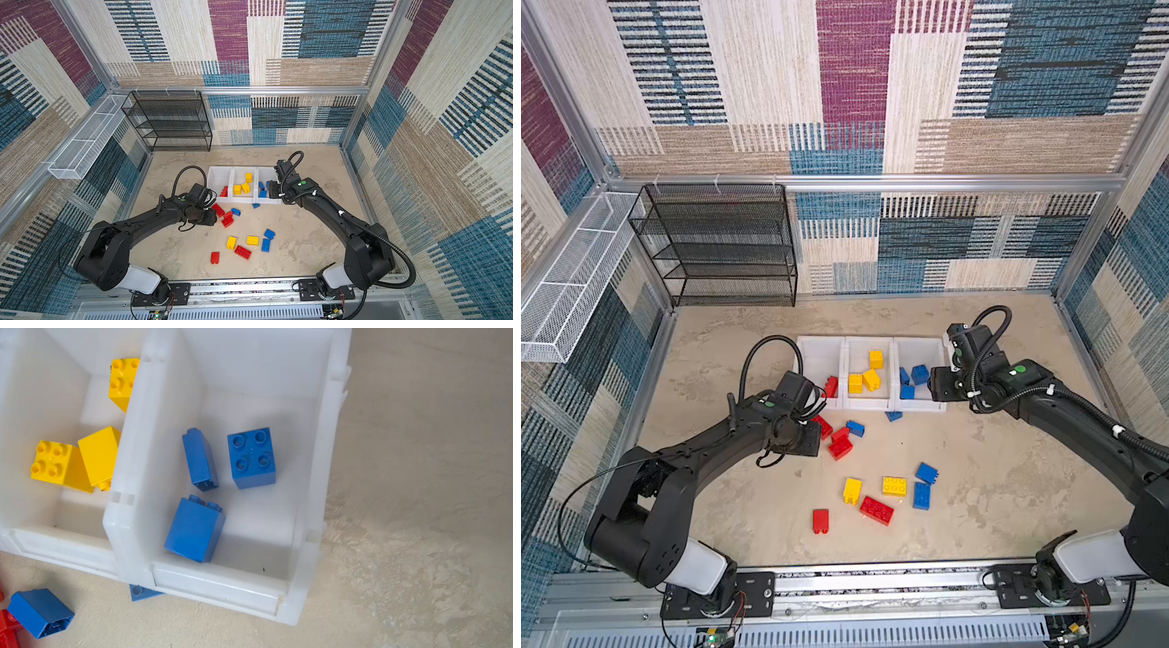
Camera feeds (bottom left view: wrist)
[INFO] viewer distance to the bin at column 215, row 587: 19.4 centimetres.
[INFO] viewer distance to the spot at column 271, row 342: 19.8 centimetres.
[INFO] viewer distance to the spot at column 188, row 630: 22.9 centimetres.
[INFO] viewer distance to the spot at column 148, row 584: 20.3 centimetres.
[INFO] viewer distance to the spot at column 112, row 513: 17.1 centimetres.
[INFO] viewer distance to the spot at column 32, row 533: 20.9 centimetres.
